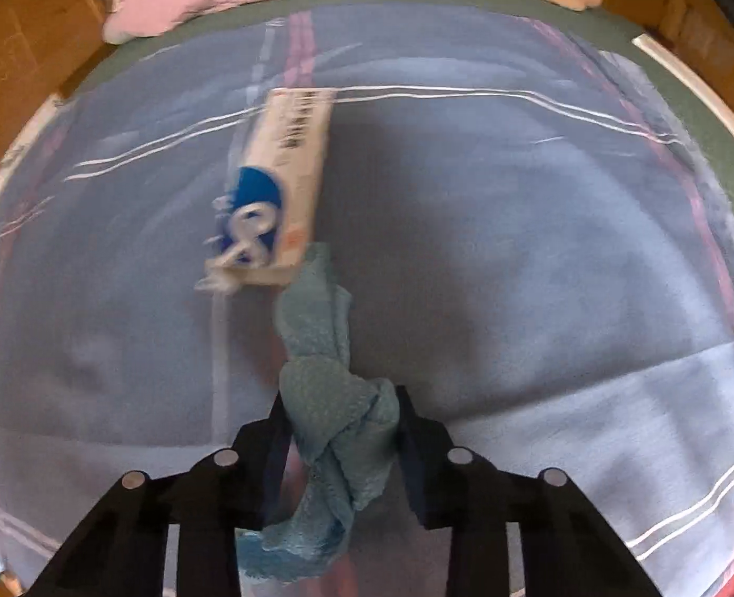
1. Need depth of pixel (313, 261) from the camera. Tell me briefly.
Its depth is about 13.0 centimetres.
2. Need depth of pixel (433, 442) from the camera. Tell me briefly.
Its depth is about 8.4 centimetres.
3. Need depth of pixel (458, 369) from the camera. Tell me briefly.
Its depth is about 12.9 centimetres.
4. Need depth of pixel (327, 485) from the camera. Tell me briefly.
Its depth is about 9.3 centimetres.
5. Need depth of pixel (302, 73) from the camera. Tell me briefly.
Its depth is about 23.2 centimetres.
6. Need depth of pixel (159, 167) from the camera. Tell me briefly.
Its depth is about 19.6 centimetres.
